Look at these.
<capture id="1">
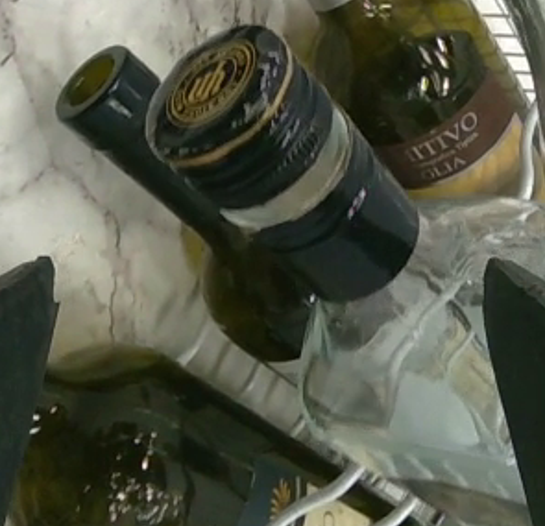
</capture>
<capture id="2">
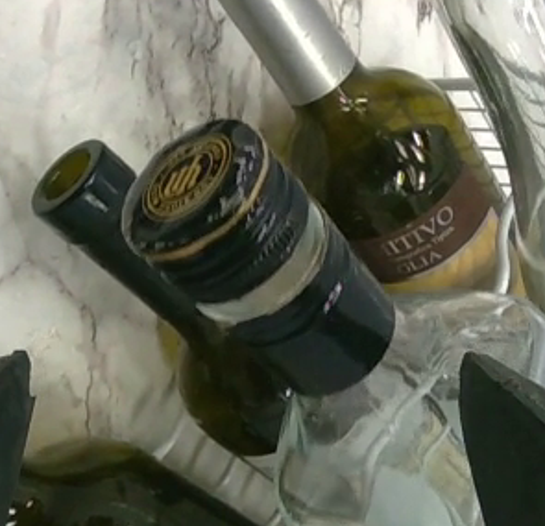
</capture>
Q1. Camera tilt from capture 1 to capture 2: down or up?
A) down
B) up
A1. B)

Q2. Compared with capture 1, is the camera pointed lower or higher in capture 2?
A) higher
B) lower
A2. A)

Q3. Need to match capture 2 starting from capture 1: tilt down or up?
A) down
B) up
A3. B)

